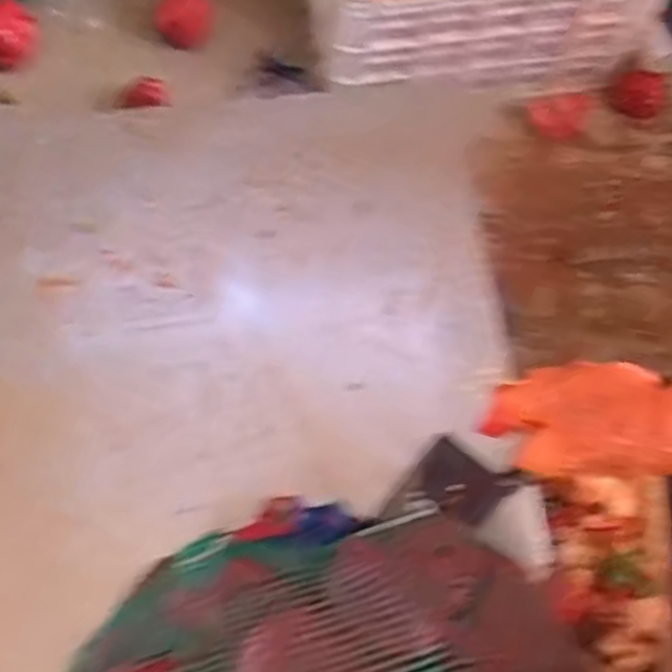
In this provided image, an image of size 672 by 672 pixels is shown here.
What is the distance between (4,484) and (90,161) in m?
0.382

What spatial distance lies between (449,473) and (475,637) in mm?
242

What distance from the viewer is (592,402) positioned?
54.9 centimetres

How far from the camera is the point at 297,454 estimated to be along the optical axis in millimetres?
812

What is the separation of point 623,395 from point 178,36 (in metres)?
1.273

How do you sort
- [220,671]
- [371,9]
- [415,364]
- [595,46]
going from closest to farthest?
[220,671], [415,364], [371,9], [595,46]

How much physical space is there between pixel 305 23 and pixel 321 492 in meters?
1.011

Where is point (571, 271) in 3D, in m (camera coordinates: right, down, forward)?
(0.370, -0.103, 1.349)

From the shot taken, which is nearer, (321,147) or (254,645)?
(254,645)

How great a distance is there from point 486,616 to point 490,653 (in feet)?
0.094

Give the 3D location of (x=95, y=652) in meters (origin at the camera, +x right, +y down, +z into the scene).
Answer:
(-0.175, 0.231, 0.576)

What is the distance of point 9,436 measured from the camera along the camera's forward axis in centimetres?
77.2

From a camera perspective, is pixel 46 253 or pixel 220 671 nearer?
pixel 220 671

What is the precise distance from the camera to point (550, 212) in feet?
4.541

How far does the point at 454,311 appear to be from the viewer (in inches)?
35.07

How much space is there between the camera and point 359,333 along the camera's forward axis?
863mm

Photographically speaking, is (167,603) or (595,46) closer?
(167,603)

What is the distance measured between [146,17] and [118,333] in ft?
3.009

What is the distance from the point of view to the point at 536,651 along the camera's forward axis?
2.002 feet

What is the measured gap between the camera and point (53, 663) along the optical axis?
0.711 m

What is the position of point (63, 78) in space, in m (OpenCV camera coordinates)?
(-0.488, -0.460, 1.415)

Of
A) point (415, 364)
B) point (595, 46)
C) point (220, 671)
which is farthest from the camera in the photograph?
point (595, 46)

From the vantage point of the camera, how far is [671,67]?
1441 millimetres
